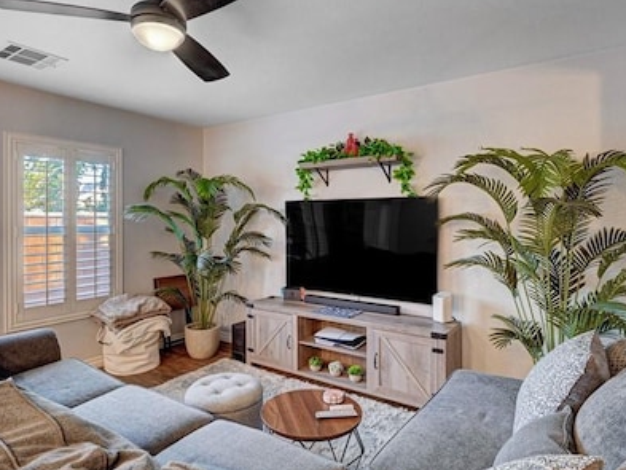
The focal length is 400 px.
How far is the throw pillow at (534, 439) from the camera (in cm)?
122.1
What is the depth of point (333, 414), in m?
2.004
